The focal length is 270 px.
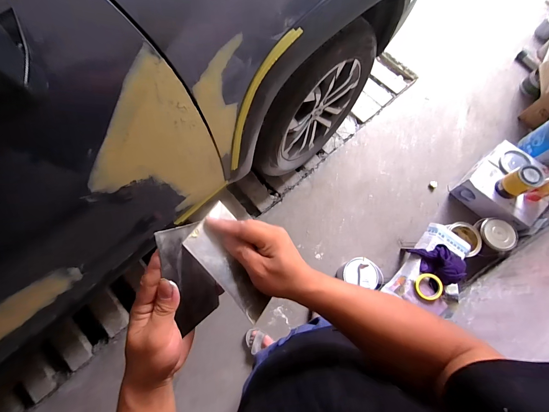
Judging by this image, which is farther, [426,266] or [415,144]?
[415,144]

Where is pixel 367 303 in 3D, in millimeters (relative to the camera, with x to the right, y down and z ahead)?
(109, 114, 306)

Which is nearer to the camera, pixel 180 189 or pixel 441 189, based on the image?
pixel 180 189

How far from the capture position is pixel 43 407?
1.202 metres

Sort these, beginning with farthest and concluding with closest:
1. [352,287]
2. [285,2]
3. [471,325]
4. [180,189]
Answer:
1. [285,2]
2. [471,325]
3. [180,189]
4. [352,287]

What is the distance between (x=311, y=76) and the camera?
34.59 inches

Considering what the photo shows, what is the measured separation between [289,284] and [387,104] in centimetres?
165.2

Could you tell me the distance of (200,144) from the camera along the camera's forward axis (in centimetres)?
70.0

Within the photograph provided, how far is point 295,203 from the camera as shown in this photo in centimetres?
142.7

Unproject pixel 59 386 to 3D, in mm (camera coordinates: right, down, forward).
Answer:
(-985, 826, 1235)

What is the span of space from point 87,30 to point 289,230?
1.097m

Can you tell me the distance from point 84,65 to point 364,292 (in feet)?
1.778

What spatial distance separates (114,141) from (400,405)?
1.971 ft

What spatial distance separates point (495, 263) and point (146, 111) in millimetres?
1514

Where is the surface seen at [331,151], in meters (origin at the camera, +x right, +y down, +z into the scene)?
(0.330, -0.315, 1.538)

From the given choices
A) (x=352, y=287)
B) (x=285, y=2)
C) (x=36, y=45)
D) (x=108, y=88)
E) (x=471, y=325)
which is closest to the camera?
(x=352, y=287)

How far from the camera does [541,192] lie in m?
1.181

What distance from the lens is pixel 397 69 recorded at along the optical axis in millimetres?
1729

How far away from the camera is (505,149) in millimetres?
1319

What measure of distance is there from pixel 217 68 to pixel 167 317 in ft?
1.683

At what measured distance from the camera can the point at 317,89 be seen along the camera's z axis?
3.292 feet

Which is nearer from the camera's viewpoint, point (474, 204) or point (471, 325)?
point (471, 325)

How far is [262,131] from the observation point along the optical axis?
954mm
